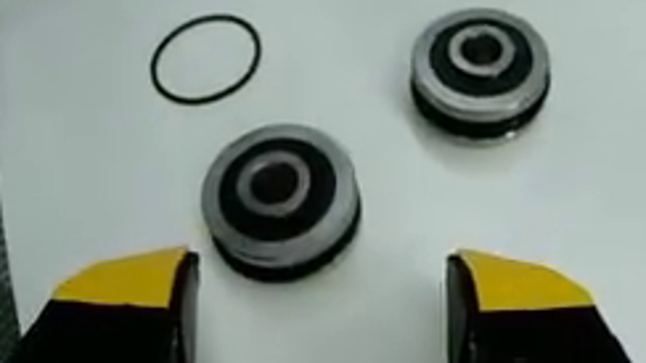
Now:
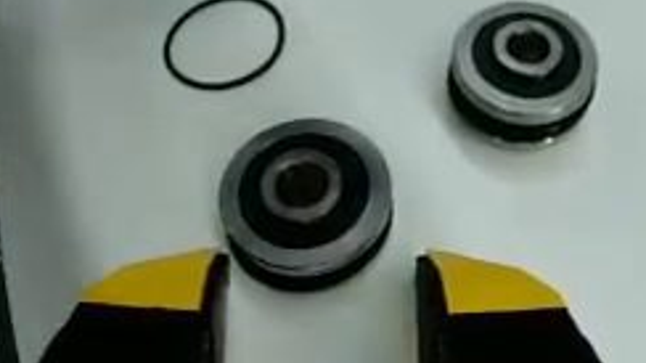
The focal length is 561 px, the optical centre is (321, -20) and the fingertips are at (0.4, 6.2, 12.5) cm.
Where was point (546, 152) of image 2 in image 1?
[503, 146]
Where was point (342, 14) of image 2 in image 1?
[313, 28]
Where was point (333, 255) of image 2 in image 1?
[304, 246]
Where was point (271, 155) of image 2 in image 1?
[247, 158]
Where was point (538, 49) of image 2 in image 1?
[491, 51]
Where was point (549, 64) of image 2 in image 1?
[502, 65]
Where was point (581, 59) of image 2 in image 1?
[533, 59]
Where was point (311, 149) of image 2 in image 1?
[283, 151]
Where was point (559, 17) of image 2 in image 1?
[513, 21]
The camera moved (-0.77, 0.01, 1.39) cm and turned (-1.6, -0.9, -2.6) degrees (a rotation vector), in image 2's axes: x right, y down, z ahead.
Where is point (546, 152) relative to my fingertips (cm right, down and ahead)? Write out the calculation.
Match in image 1: (503, 146)
Lens distortion: too large to triangulate
Estimated depth ≈ 14.2 cm
Right of the camera ≈ 6.3 cm
Down from the camera ≈ 4.8 cm
Offset = (right, down, depth) - fingertips = (6.3, 4.8, 14.2) - (0.4, 6.2, 12.5) = (5.9, -1.4, 1.7) cm
Would the fingertips close on that exact spot? no
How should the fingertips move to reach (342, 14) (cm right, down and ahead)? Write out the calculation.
Match in image 1: (313, 28)
Lens distortion: small
Without the rotation = (313, 28) rotated by (1.6, 0.9, 2.6) degrees = (320, 12)
Disparity in x = 320 - 342 = -22 px
Pixels from centre = 320 - 321 = -1 px
Depth = (focal length · move right - pixels from centre · move ahead) / disparity = (561 · (-0.77) - (-1) · 1.39) / (-22) = (-431.97 - (-1.39)) / (-22) = -430.58 / (-22) = 19.6 cm
Right of the camera = (x - centre x) · depth / focal length = (342 - 321) · 19.6 / 561 = 0.7 cm
Down from the camera = (y - centre y) · depth / focal length = (14 - (-20)) · 19.6 / 561 = 1.2 cm
Offset = (right, down, depth) - fingertips = (0.7, 1.2, 19.6) - (0.4, 6.2, 12.5) = (0.3, -5.0, 7.1) cm
Would the fingertips close on that exact spot? no
